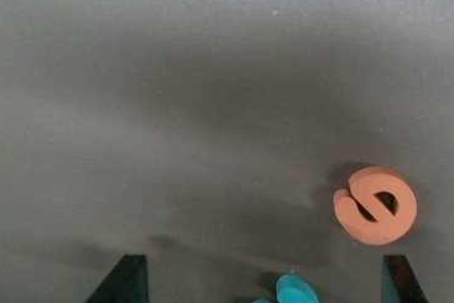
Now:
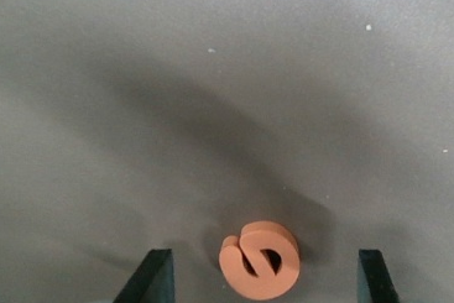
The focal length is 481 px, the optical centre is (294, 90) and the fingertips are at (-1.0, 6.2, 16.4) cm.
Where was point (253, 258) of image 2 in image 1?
[368, 203]
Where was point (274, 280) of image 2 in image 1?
[393, 221]
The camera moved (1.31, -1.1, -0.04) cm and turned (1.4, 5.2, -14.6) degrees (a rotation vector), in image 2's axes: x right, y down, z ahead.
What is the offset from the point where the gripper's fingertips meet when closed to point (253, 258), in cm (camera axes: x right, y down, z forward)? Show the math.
Same point in image 1: (368, 203)
Lens distortion: small
Corrected for the turn = (368, 203) rotated by (-1.4, -5.2, 14.6) degrees = (292, 224)
Disparity in x = 292 − 253 = 39 px
Pixels from centre = 292 − 294 = -2 px
Depth = (focal length × move right − pixels from centre × move ahead) / disparity = (481 × 1.31 − (-2) × (-0.04)) / 39 = (630.11 − 0.08) / 39 = 630.03 / 39 = 16.2 cm
Right of the camera = (x − centre x) × depth / focal length = (253 − 294) × 16.2 / 481 = -1.4 cm
Down from the camera = (y − centre y) × depth / focal length = (258 − 90) × 16.2 / 481 = 5.7 cm
From the fingertips = (right, down, depth) − fingertips = (-1.4, 5.7, 16.2) − (-1.0, 6.2, 16.4) = (-0.4, -0.5, -0.2) cm
Between the fingers? yes
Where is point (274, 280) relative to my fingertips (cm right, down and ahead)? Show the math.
Same point in image 1: (393, 221)
Lens distortion: small
Corrected for the turn = (393, 221) rotated by (-1.4, -5.2, 14.6) degrees = (312, 247)
Disparity in x = 312 − 274 = 38 px
Pixels from centre = 312 − 294 = 18 px
Depth = (focal length × move right − pixels from centre × move ahead) / disparity = (481 × 1.31 − 18 × (-0.04)) / 38 = (630.11 − (-0.72)) / 38 = 630.83 / 38 = 16.6 cm
Right of the camera = (x − centre x) × depth / focal length = (274 − 294) × 16.6 / 481 = -0.7 cm
Down from the camera = (y − centre y) × depth / focal length = (280 − 90) × 16.6 / 481 = 6.6 cm
From the fingertips = (right, down, depth) − fingertips = (-0.7, 6.6, 16.6) − (-1.0, 6.2, 16.4) = (0.3, 0.4, 0.2) cm
Between the fingers? yes
